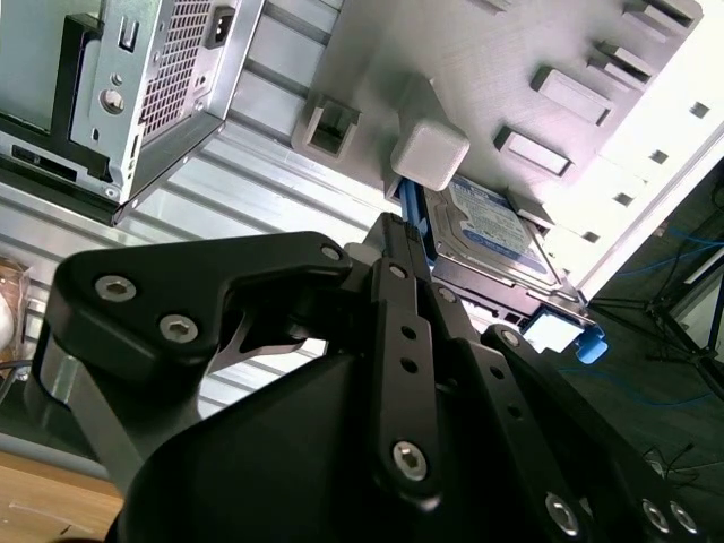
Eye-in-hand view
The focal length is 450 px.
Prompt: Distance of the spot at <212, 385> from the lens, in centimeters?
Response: About 49.5 cm.

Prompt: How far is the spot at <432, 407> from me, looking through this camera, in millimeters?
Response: The spot at <432, 407> sits about 77 mm away.

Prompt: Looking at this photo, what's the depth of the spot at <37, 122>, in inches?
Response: The camera is 7.5 in from the spot at <37, 122>.

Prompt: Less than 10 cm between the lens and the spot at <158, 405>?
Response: yes

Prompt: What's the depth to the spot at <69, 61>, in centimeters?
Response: I'd estimate 16.6 cm.

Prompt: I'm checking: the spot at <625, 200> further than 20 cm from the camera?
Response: yes

